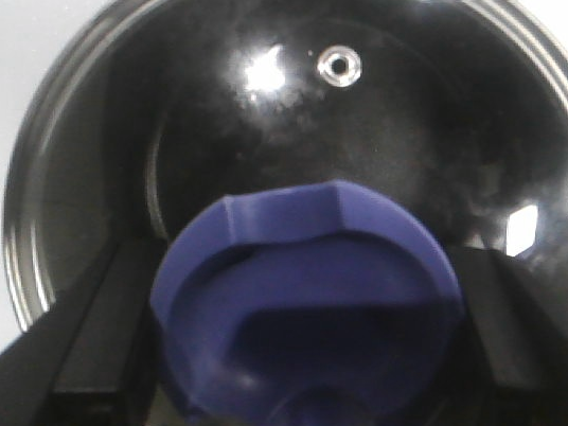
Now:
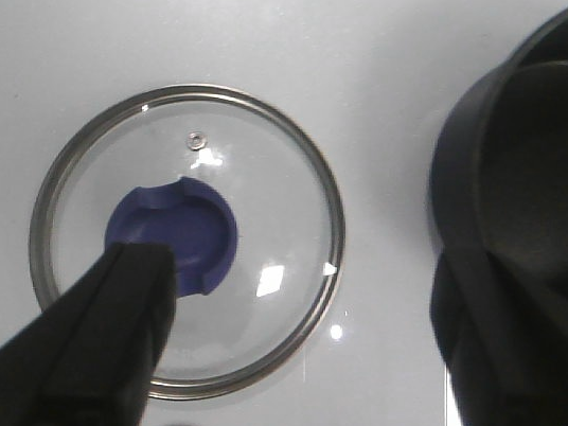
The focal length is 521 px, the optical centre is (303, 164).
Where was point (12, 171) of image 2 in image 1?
out of view
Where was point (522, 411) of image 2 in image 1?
on the gripper
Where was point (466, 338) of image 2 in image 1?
on the gripper
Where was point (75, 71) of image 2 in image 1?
out of view
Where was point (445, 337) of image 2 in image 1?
on the gripper
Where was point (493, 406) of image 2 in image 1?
on the gripper
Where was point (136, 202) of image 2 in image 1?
moved
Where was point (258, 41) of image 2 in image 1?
out of view
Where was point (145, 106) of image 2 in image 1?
out of view
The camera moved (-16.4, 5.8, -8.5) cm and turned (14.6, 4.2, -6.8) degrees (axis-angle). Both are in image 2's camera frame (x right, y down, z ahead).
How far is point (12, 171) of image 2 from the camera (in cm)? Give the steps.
Match in image 1: out of view, so can't triangulate
Depth by eye ≈ 29.0 cm
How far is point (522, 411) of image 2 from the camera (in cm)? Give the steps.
Match in image 1: it moves with the camera, so can't triangulate
Depth by eye ≈ 7.4 cm
